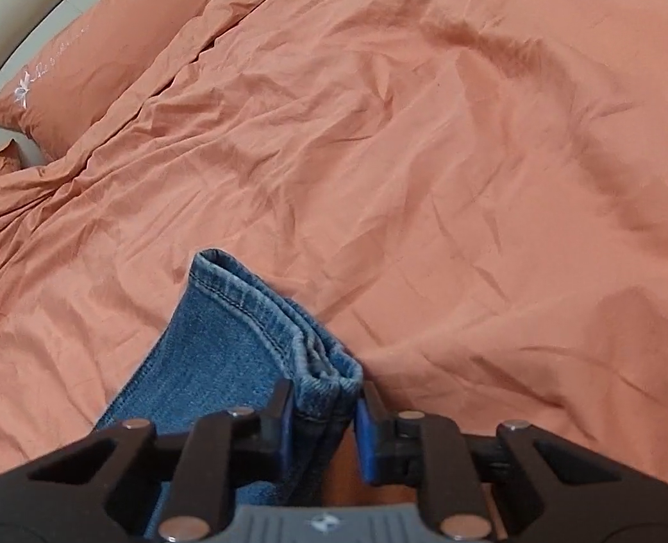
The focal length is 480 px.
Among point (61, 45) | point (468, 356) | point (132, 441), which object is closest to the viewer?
point (132, 441)

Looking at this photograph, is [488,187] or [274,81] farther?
[274,81]

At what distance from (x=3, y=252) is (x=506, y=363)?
96.5cm

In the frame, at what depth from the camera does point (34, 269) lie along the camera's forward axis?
1.958 ft

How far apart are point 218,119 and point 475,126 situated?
291mm

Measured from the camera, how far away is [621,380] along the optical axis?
12.0 centimetres

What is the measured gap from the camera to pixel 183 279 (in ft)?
1.027

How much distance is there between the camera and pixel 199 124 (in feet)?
1.532

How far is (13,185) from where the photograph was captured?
0.820 meters

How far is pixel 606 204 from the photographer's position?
15.3cm

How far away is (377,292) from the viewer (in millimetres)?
204

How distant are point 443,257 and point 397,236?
2.9 centimetres

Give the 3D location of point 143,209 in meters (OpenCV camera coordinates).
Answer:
(-0.186, -0.061, 0.439)

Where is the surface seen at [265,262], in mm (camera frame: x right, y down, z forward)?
(-38, -5, 263)

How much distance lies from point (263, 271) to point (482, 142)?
0.134m

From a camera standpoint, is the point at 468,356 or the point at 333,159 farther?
the point at 333,159

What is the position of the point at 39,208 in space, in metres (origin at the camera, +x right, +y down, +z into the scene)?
(-0.573, -0.124, 0.794)

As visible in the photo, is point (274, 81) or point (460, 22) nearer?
point (460, 22)

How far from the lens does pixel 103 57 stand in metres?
0.893

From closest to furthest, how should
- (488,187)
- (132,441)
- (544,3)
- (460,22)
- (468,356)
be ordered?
(132,441)
(468,356)
(488,187)
(544,3)
(460,22)

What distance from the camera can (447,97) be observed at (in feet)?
0.826

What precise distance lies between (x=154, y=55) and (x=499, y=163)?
0.937 m

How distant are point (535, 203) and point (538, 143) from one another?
0.111 feet
